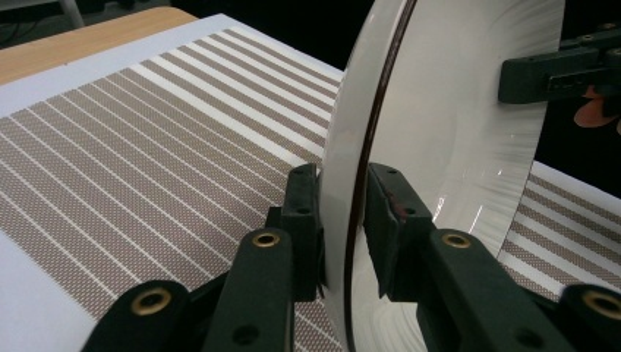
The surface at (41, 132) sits 23.4 centimetres from the camera.
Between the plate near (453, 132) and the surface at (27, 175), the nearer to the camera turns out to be the plate near (453, 132).
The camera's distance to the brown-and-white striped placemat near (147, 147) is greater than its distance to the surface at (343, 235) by 16.0 centimetres.
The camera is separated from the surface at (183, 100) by 28.0 centimetres.
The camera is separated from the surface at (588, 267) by 22.2 centimetres.
